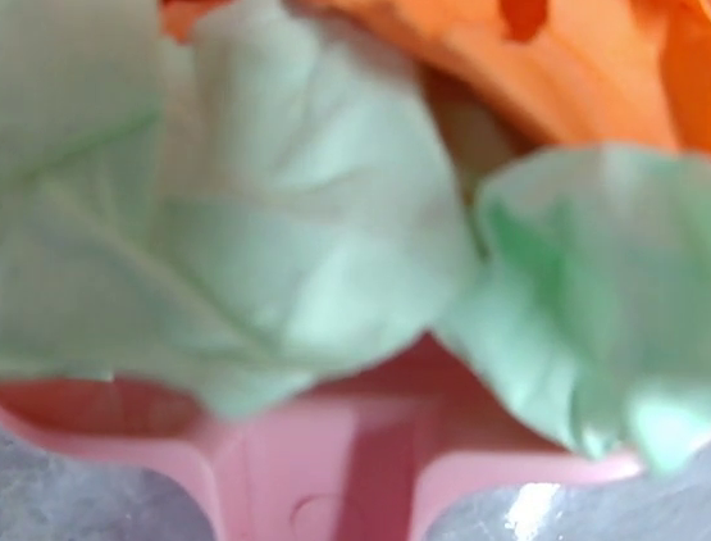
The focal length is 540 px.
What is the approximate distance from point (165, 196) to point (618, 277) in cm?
3.9

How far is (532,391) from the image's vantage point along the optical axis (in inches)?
1.90

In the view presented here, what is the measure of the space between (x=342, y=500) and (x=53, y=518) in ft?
0.29

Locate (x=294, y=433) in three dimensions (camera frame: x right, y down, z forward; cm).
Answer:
(-0.7, 2.0, 6.3)

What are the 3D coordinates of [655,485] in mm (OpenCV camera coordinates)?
(70, 47, 101)

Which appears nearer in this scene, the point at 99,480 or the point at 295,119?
the point at 295,119

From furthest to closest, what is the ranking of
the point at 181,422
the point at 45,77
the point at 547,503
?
the point at 547,503, the point at 181,422, the point at 45,77

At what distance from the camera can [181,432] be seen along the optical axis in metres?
0.06

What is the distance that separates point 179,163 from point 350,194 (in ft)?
0.05

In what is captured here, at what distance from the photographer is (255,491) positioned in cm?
6.3

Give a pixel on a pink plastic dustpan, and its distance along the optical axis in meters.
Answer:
(314, 495), 0.063 meters

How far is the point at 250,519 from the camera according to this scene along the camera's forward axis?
2.49 inches

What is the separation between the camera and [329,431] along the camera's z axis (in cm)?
6.3

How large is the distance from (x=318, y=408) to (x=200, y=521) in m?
0.06

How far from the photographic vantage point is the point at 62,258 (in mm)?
43

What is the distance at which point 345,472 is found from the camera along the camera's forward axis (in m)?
0.06

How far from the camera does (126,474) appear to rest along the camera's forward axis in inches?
4.08

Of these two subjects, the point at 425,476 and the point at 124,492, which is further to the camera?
the point at 124,492
